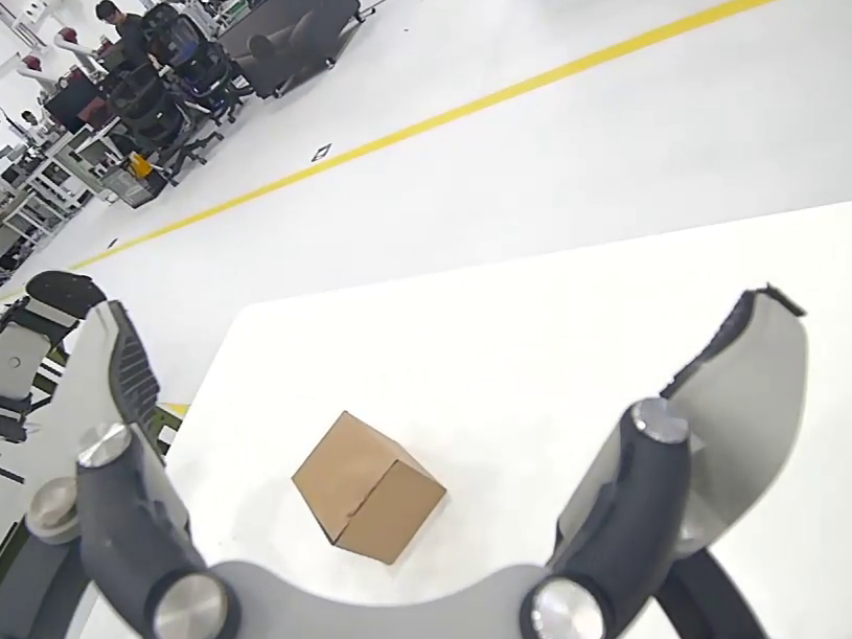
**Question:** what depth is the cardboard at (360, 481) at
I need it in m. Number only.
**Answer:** 0.406

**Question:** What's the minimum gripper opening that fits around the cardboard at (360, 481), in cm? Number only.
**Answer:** 11.4

